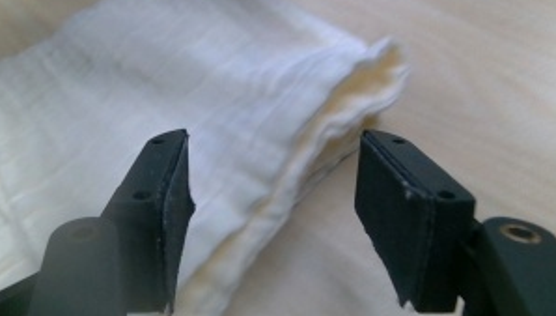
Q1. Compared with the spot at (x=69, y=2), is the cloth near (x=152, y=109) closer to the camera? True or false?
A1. True.

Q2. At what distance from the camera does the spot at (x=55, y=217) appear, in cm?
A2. 13.2

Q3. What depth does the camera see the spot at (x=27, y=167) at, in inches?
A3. 5.5

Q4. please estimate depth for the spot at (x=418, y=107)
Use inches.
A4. 6.8

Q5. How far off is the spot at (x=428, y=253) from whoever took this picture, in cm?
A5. 7.3

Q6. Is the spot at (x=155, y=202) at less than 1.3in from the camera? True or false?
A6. False.

